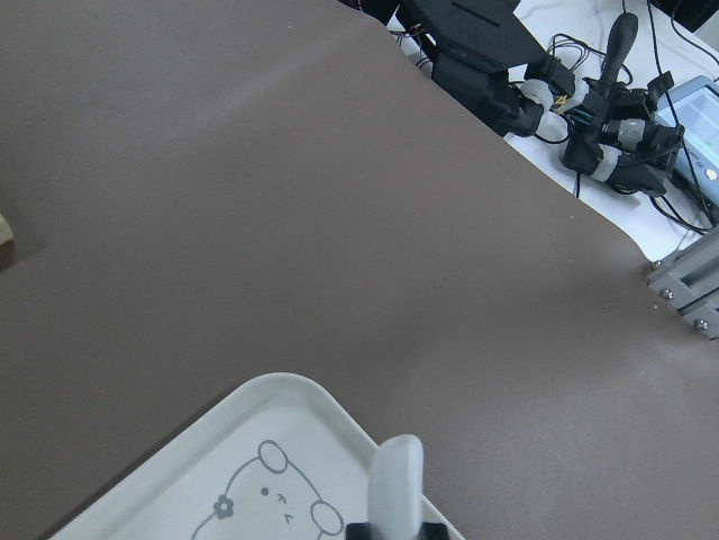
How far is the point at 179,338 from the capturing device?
294 millimetres

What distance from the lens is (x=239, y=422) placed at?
27.9 cm

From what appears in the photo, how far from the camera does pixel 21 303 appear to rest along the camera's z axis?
0.280 m

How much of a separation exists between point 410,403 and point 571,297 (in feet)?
0.513

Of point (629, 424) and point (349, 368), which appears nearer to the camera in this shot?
point (349, 368)

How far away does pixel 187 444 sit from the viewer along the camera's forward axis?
0.867 feet

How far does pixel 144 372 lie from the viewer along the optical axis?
0.280 metres

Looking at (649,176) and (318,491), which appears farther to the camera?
(649,176)

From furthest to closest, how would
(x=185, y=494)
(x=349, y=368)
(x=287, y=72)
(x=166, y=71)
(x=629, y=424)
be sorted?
(x=287, y=72), (x=166, y=71), (x=629, y=424), (x=349, y=368), (x=185, y=494)

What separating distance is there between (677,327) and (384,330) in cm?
23.4

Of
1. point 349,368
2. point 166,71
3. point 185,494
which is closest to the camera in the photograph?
point 185,494

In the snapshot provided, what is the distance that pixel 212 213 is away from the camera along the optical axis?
1.114 feet

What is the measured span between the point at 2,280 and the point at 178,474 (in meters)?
0.144

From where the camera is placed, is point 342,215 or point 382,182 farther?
point 382,182

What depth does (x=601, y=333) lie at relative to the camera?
37.5 cm

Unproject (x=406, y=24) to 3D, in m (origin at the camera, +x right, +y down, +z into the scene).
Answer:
(0.045, -0.242, 0.508)

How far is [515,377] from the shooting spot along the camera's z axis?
33.8 cm

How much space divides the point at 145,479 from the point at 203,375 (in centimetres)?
5.9

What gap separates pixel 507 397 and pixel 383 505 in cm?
19.1

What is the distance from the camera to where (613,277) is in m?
0.404

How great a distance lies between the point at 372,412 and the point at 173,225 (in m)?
0.168

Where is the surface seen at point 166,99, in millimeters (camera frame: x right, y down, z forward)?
(-139, -125, 376)

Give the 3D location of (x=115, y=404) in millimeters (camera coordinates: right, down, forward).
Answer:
(-126, 67, 268)
